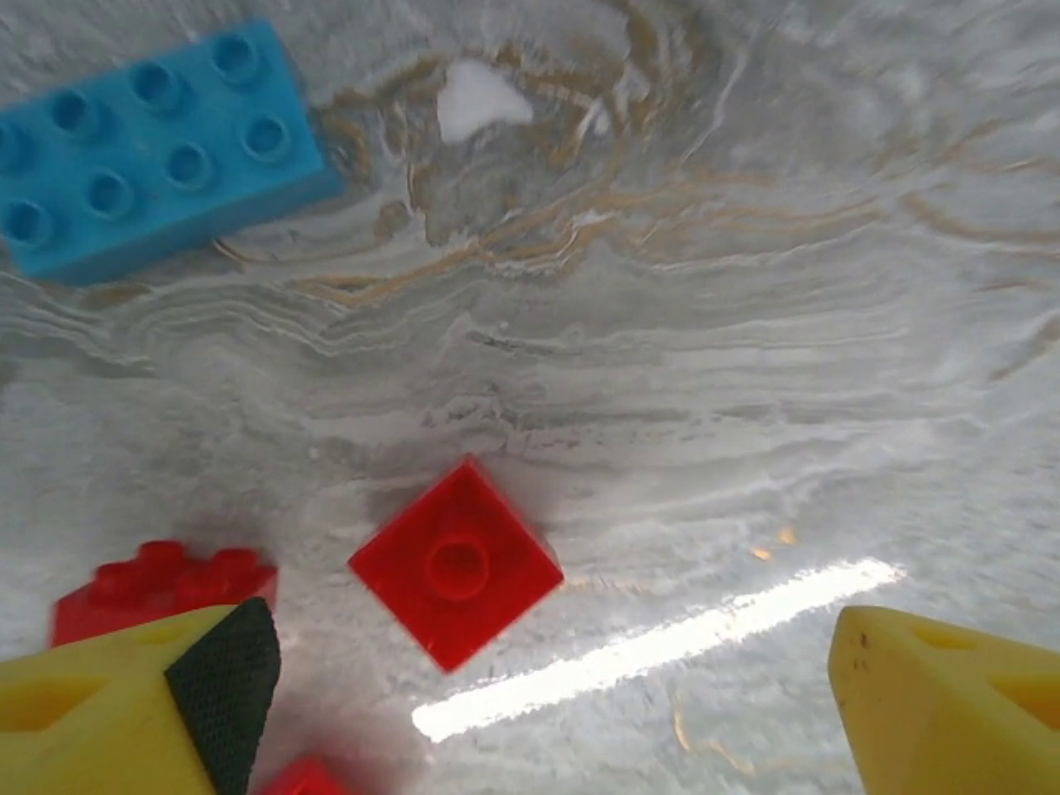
> How long would a straight line from the eight-stud blue brick seen at x=149, y=149 to the single-stud red brick seen at x=456, y=563 be?
Options: 22.0 cm | 15.0 cm | 10.2 cm
10.2 cm
> Give your best guess for how wide the single-stud red brick seen at x=456, y=563 is.
Options: 6.1 cm | 3.2 cm
3.2 cm
> How far into the scene is the eight-stud blue brick seen at x=149, y=149, counting from the camera?
Options: 7.8 cm | 20.7 cm | 12.7 cm
12.7 cm
> What's the range from the camera to the single-stud red brick seen at x=456, y=563?
Options: 13.4 cm | 25.2 cm | 47.5 cm
13.4 cm
